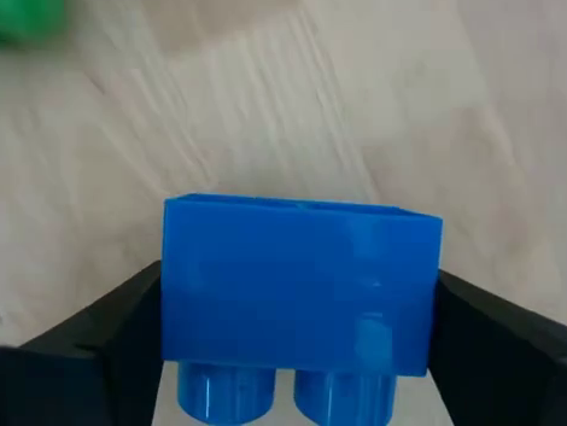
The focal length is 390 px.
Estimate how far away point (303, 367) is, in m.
0.084
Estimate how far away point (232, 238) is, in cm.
8.3
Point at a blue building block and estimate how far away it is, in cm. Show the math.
Position in the image: (300, 292)
Opposite edges: (162, 307), (431, 322)
Apparent size = sqrt((431 - 162)^2 + (322 - 307)^2) = 269 px
Actual size: about 5.9 cm
Distance = focal length * actual size / apparent size = 390 * 5.9 / 269 = 8.6 cm
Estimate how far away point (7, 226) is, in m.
0.125
